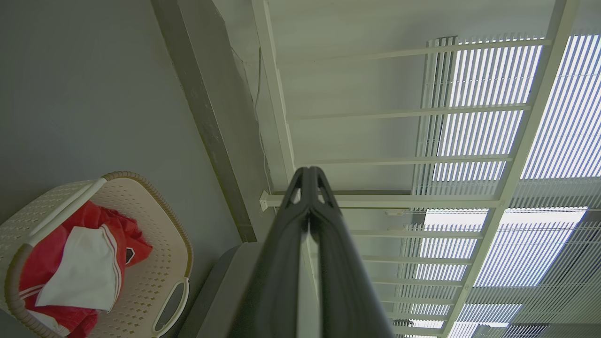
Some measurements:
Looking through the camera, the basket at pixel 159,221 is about 44.6 cm away.
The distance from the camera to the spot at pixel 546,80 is 64.2 cm.
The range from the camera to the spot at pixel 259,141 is 106.2 cm.
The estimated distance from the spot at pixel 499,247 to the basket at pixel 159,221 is 145.9 cm.
